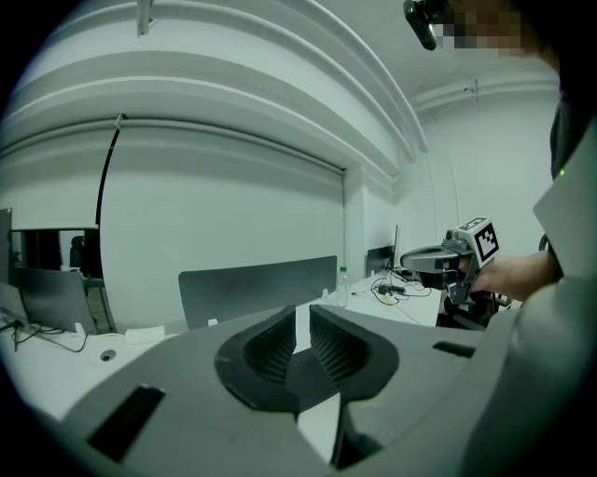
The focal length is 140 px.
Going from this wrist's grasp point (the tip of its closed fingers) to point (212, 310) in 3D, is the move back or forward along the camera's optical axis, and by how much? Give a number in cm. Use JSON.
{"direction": "forward", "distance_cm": 34.5}

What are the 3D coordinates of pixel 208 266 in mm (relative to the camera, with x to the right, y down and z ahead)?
(-503, 161, 683)

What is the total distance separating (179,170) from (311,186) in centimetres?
89.5

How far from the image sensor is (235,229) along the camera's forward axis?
2.523 ft

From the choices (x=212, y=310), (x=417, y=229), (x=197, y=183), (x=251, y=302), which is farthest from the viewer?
(x=417, y=229)

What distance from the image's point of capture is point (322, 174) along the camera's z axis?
116.3 cm

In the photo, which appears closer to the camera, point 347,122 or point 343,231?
point 347,122

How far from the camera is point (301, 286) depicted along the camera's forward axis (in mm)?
711

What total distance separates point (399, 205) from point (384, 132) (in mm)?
1015

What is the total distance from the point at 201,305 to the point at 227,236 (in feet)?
1.337

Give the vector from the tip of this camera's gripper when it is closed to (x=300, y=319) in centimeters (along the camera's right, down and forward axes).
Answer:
(-0.7, 32.3, 48.5)

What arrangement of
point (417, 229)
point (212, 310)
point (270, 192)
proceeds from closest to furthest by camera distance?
1. point (212, 310)
2. point (270, 192)
3. point (417, 229)

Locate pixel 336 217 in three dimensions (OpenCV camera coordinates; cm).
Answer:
(33.0, -18.5, 127.0)

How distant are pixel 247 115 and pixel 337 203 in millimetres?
991

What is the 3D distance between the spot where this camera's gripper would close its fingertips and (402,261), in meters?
0.222

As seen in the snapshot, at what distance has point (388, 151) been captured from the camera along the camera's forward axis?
1422 mm

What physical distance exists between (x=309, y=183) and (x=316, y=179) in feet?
0.315

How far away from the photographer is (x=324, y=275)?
0.805 meters

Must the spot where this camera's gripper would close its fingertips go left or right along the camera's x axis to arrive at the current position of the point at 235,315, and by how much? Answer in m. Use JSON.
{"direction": "left", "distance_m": 0.277}

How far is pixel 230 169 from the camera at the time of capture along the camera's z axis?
2.408 feet

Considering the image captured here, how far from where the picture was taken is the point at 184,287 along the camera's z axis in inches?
15.64

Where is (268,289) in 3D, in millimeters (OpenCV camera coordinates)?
(-144, 231, 598)

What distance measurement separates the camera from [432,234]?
1.436 meters

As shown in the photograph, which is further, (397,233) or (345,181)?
(345,181)

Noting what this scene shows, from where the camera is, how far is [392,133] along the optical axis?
3.061 ft

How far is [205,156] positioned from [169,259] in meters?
0.596
